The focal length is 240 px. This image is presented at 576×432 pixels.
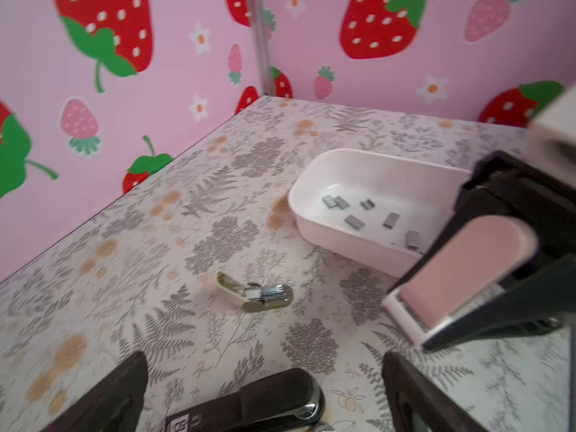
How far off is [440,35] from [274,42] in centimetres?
43.1

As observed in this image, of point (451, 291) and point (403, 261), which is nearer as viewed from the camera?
point (451, 291)

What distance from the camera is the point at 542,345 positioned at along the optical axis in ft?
0.857

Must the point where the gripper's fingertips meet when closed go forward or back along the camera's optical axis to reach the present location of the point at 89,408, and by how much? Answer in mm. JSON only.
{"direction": "back", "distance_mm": 30}

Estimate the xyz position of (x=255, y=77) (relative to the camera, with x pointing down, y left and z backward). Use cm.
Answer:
(-41.6, 11.1, -79.2)

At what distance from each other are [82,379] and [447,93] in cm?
82.2

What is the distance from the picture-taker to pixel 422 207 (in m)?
0.389

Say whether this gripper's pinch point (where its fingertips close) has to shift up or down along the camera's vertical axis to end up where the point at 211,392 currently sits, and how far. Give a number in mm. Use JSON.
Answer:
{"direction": "down", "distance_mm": 126}

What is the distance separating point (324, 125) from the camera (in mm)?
612

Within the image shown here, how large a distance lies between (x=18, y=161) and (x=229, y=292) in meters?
0.454

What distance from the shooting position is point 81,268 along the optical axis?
0.386 meters

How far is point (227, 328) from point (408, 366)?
0.260m

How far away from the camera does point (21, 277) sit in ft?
1.259

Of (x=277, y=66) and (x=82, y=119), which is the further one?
(x=277, y=66)

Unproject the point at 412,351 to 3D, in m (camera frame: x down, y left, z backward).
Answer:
(0.135, -0.130, -0.264)

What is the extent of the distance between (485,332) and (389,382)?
0.088 m

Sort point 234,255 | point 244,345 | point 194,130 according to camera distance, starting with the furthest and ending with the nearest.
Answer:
1. point 194,130
2. point 234,255
3. point 244,345

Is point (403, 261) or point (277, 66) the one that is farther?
point (277, 66)

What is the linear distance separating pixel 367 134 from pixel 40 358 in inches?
26.40

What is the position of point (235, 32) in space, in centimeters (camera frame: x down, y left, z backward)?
(-47.8, 15.1, -68.4)

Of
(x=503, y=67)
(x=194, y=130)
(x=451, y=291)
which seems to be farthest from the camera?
(x=194, y=130)

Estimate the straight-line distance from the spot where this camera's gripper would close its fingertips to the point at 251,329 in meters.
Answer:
0.219

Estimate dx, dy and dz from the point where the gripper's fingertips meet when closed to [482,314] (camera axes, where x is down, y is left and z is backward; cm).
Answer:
(-0.8, -10.7, -3.9)

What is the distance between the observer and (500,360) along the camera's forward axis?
0.254 meters

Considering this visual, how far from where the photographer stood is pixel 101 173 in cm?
49.7

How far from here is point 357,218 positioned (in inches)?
15.23

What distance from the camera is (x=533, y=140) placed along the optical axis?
111 mm
